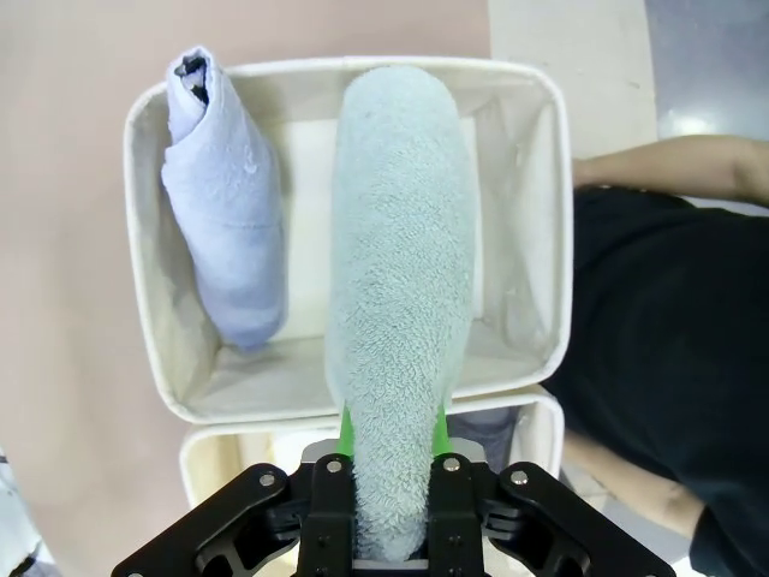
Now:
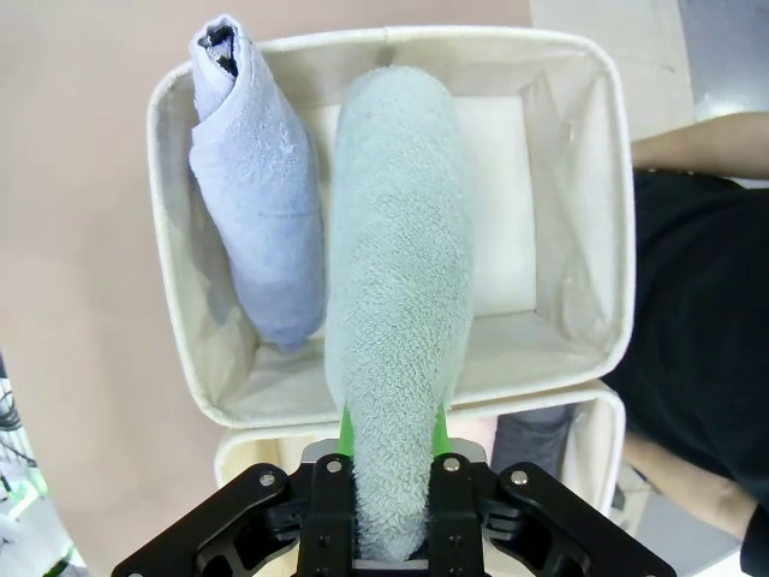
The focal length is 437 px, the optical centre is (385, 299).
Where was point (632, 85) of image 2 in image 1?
[596, 100]
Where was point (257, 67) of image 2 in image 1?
[226, 95]
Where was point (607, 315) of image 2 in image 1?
[546, 325]
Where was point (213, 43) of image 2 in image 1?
[187, 72]
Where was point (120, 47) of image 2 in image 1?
[98, 56]
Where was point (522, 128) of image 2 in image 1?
[475, 147]
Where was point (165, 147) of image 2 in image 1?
[139, 161]
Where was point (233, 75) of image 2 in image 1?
[205, 103]
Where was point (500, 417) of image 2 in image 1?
[446, 419]
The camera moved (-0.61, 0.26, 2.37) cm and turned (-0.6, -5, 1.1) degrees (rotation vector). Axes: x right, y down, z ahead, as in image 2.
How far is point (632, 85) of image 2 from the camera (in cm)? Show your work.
Match in image 1: (596, 100)
Lens distortion: too large to triangulate
Depth by eye ~ 117.0 cm
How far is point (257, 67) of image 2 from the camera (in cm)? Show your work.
Match in image 1: (226, 95)
Lens distortion: too large to triangulate
Depth by eye ~ 17.2 cm
